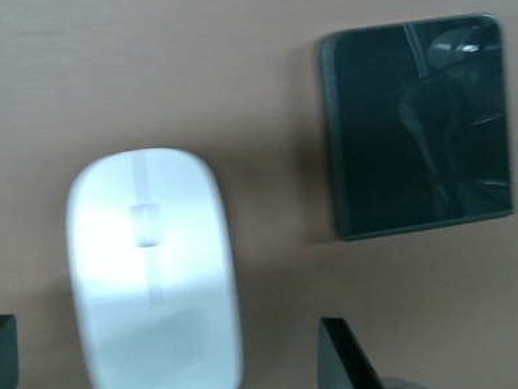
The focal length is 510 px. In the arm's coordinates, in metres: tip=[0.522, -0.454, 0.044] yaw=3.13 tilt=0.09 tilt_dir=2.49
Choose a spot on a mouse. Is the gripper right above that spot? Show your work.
Mouse: at (148, 234)
Going straight down, the gripper lands at: (167, 281)
Error right in the picture ≈ -0.007 m
Error up in the picture ≈ 0.018 m
Picture right, in the arm's axes = (cos(yaw), sin(yaw)) = (cos(3.13), sin(3.13)) = (-1.000, 0.012)
Picture up, in the arm's axes = (-sin(yaw), cos(yaw)) = (-0.012, -1.000)
Move = error right · picture right + error up · picture up = -0.007 · (-1.000, 0.012) + 0.018 · (-0.012, -1.000) = (0.007, -0.018) m
Goal = tip + move = (0.522, -0.454) + (0.007, -0.018) = (0.529, -0.472) m
Length of the move = √(0.007² + (-0.018)²) = 0.019 m
Lined up (within 0.02 m)? 0.019 < 0.02, so yes
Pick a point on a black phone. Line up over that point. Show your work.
Black phone: at (415, 89)
Going straight down, the gripper lands at: (167, 281)
Error right in the picture ≈ 0.103 m
Error up in the picture ≈ 0.072 m
Picture right, in the arm's axes = (cos(yaw), sin(yaw)) = (cos(3.13), sin(3.13)) = (-1.000, 0.012)
Picture up, in the arm's axes = (-sin(yaw), cos(yaw)) = (-0.012, -1.000)
Move = error right · picture right + error up · picture up = 0.103 · (-1.000, 0.012) + 0.072 · (-0.012, -1.000) = (-0.104, -0.071) m
Goal = tip + move = (0.522, -0.454) + (-0.104, -0.071) = (0.418, -0.525) m
Length of the move = √((-0.104)² + (-0.071)²) = 0.126 m
Lined up before the move (within 0.02 m)? 0.126 ≥ 0.02, so no
